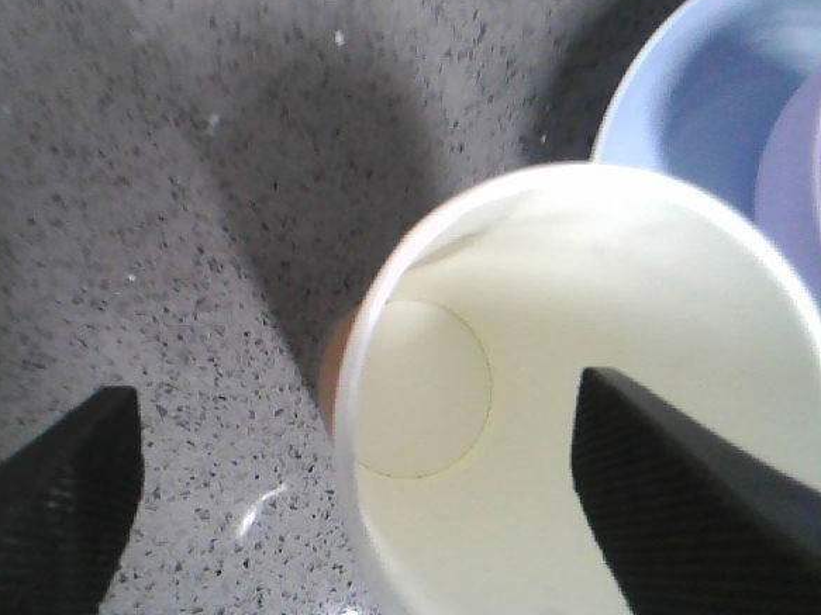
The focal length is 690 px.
Input: What's the straight-line gap from fingertip to the cup at 554,270? Report lengths in millimetres. Digits only.
Output: 72
